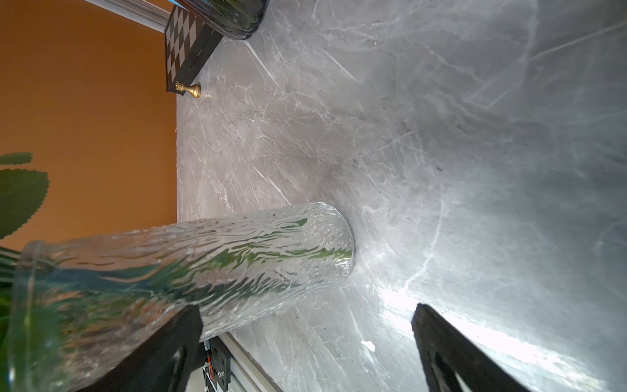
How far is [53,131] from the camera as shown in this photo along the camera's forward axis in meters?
0.517

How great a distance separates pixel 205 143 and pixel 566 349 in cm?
53.8

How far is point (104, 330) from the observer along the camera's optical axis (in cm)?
10.5

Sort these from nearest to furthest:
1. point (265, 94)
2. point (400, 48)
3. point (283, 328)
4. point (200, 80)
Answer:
point (400, 48)
point (283, 328)
point (265, 94)
point (200, 80)

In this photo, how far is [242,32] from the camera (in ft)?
1.073

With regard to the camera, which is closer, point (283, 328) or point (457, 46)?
point (457, 46)

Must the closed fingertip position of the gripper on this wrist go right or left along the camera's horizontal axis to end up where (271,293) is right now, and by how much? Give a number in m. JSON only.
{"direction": "left", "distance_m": 0.026}

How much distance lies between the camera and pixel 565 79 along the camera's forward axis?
0.115 metres

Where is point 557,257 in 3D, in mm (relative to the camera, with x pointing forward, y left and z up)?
(117, -134, -33)

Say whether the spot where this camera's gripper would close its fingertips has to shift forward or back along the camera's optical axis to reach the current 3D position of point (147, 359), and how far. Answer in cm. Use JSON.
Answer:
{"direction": "back", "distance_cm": 2.9}

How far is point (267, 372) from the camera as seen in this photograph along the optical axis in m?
0.315

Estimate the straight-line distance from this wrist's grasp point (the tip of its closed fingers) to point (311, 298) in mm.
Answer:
170

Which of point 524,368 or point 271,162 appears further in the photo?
point 271,162

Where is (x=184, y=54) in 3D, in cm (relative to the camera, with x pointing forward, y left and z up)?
(46.6, 25.9, 27.0)

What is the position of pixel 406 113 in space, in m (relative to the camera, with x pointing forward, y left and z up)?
(0.173, -0.079, 0.058)

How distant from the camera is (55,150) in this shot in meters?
0.519

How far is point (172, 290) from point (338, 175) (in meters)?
0.160

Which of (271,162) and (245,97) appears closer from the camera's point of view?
(271,162)

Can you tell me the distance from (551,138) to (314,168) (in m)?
0.177

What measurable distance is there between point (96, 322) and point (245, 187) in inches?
10.33

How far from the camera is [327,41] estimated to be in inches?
9.08

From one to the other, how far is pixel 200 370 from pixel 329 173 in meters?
0.514

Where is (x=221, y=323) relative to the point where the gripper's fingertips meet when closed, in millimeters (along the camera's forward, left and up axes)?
(46, 55, -28)

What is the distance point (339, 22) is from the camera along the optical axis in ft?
0.722

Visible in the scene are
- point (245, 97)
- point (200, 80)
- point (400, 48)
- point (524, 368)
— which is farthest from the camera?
point (200, 80)

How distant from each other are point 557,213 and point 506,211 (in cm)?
2.0

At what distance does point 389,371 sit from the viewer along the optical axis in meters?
0.185
